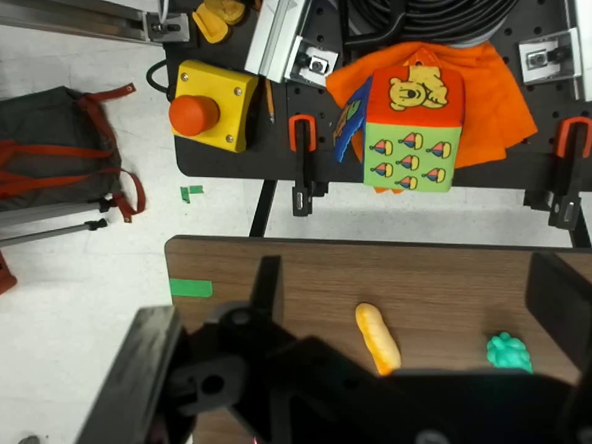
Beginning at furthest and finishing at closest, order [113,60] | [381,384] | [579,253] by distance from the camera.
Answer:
[113,60] > [579,253] > [381,384]

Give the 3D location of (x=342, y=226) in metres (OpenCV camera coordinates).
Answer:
(0.126, 0.011, 1.213)

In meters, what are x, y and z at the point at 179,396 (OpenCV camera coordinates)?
(-0.028, 0.042, 0.110)

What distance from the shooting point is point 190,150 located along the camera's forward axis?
0.547m

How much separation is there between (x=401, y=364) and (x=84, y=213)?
119.1 centimetres

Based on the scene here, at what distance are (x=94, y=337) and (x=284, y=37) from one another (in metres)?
1.472

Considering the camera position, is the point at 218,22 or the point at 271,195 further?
the point at 271,195

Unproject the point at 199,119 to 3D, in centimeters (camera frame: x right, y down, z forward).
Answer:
(-9.2, -9.9, 44.4)

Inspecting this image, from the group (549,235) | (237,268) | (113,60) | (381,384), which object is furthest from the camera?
(113,60)

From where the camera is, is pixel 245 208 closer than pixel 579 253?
No

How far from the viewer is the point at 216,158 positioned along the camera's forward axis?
1.775 feet

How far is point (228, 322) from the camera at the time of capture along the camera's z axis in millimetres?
113

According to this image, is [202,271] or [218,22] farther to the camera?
[202,271]

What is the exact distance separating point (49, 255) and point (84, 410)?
2.048 feet

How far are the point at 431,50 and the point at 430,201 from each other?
0.745 metres

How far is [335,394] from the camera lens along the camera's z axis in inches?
3.21

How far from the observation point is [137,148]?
1.340 metres

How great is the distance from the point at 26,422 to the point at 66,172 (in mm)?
1141

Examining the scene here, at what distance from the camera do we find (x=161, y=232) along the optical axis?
1.417 metres

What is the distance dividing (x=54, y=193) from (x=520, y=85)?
1.242 m

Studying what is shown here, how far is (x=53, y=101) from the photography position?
1240mm

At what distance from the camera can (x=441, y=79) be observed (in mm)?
396

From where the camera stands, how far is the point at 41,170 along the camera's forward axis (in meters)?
1.279
